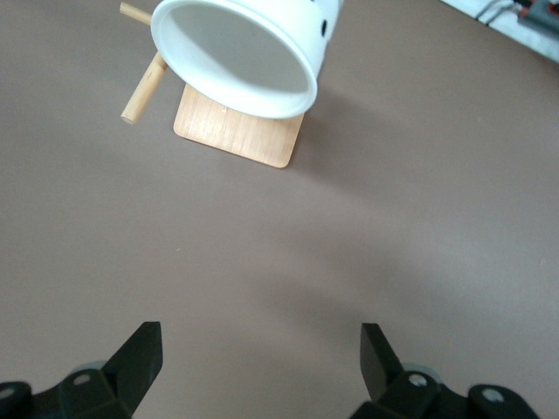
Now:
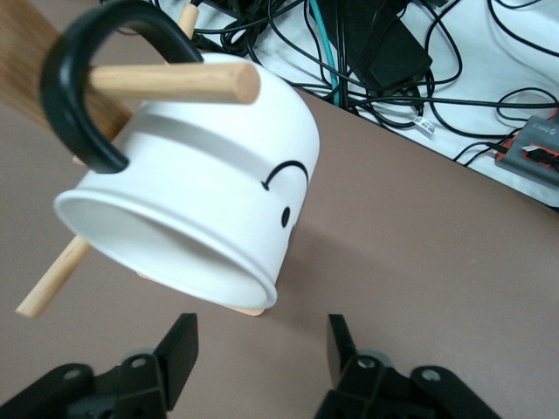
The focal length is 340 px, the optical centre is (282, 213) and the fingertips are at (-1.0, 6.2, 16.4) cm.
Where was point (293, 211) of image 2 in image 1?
[328, 27]
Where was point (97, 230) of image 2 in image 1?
[174, 42]
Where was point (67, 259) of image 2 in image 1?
[148, 82]
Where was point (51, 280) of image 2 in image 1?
[140, 97]
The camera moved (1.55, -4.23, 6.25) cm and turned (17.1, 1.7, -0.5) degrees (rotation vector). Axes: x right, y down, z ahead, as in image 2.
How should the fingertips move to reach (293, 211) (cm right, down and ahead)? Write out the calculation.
Same point in image 1: (328, 27)
Lens distortion: small
Without the rotation = (328, 27) rotated by (-17.1, -1.7, 0.5) degrees = (314, 144)
Disparity in y = 144 - 211 = -67 px
Pixels from centre = 144 - 213 = -69 px
Depth = (focal length * move down - pixels from centre * move ahead) / disparity = (340 * (-4.23) - (-69) * 6.25) / (-67) = (-1438.2 - (-431.25)) / (-67) = -1006.95 / (-67) = 15.0 cm
Right of the camera = (x - centre x) * depth / focal length = (293 - 282) * 15.0 / 340 = 0.5 cm
Down from the camera = (y - centre y) * depth / focal length = (211 - 213) * 15.0 / 340 = -0.1 cm
Offset = (right, down, depth) - fingertips = (0.5, -0.1, 15.0) - (-1.0, 6.2, 16.4) = (1.5, -6.3, -1.4) cm
Between the fingers? no
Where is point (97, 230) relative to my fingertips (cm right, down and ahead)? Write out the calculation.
Same point in image 1: (174, 42)
Lens distortion: small
Without the rotation = (174, 42) rotated by (-17.1, -1.7, 0.5) degrees = (175, 154)
Disparity in x = 175 - 97 = 78 px
Pixels from centre = 175 - 282 = -107 px
Depth = (focal length * move right - pixels from centre * move ahead) / disparity = (340 * 1.55 - (-107) * 6.25) / 78 = (527 - (-668.75)) / 78 = 1195.75 / 78 = 15.3 cm
Right of the camera = (x - centre x) * depth / focal length = (97 - 282) * 15.3 / 340 = -8.3 cm
Down from the camera = (y - centre y) * depth / focal length = (230 - 213) * 15.3 / 340 = 0.8 cm
Offset = (right, down, depth) - fingertips = (-8.3, 0.8, 15.3) - (-1.0, 6.2, 16.4) = (-7.3, -5.4, -1.1) cm
Between the fingers? no
